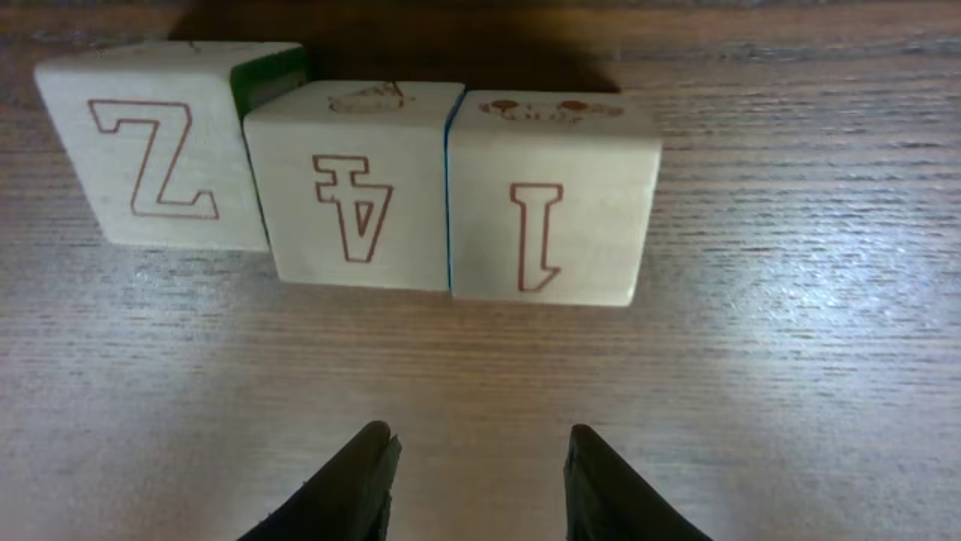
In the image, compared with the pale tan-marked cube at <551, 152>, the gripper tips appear lower.
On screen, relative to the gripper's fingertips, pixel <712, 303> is higher.
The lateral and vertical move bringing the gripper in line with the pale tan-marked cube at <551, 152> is 1.1 cm to the right and 5.7 cm up.
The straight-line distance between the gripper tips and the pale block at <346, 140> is 6.1 cm.
